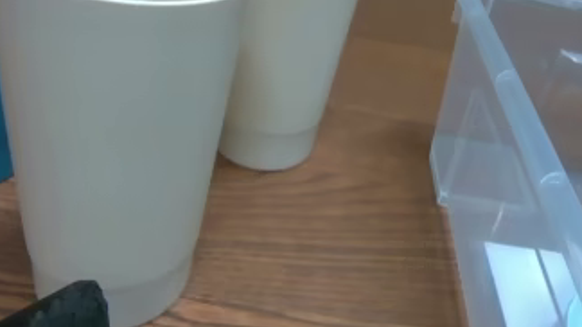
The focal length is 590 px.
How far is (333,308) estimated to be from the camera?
314 millimetres

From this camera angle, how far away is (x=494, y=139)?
0.297m

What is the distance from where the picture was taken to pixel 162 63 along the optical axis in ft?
0.666

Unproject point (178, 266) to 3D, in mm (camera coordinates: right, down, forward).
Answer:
(-50, 47, 289)

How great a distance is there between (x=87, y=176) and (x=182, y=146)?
0.114 ft

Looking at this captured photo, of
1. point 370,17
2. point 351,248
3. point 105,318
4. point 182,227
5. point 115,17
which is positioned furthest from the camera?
point 370,17

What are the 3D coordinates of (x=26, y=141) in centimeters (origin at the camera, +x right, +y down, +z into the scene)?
(-9.4, -0.9, 23.1)

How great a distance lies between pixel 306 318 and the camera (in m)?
0.307

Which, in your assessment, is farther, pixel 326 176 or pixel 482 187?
pixel 326 176

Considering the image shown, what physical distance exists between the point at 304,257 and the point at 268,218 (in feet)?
0.120

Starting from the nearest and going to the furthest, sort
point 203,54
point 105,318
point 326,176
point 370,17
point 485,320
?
point 105,318, point 203,54, point 485,320, point 326,176, point 370,17

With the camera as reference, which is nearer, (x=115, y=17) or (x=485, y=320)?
(x=115, y=17)

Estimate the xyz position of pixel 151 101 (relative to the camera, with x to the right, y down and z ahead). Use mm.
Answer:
(-47, -22, 212)

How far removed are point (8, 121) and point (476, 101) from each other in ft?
0.753

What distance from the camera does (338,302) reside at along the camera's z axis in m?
0.317

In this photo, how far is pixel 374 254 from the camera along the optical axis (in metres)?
0.350

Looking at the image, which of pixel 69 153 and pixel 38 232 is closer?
pixel 69 153

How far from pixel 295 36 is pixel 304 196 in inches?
4.18

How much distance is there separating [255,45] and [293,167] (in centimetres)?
10.1

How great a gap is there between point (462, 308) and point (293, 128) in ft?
0.494

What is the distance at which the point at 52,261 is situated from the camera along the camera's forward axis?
26.8 cm

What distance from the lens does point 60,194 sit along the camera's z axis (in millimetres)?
241

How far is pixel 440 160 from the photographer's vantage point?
400mm
